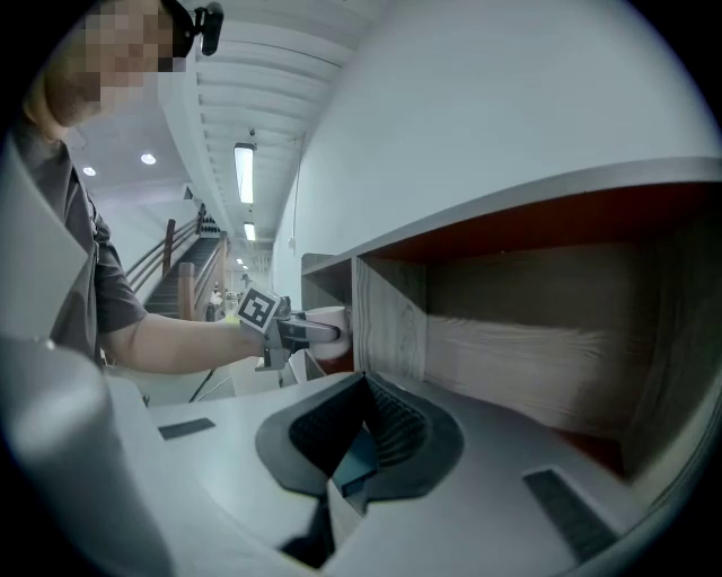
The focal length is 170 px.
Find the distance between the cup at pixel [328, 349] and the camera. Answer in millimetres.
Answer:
Approximately 304 millimetres
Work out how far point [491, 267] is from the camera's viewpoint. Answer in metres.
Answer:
Approximately 0.194 metres
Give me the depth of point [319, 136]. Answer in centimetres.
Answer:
Approximately 93.6 centimetres
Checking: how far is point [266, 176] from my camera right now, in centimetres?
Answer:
Approximately 206.6 centimetres
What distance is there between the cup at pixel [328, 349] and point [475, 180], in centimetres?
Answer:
Approximately 38.4 centimetres
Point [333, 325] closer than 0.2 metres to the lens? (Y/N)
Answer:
N
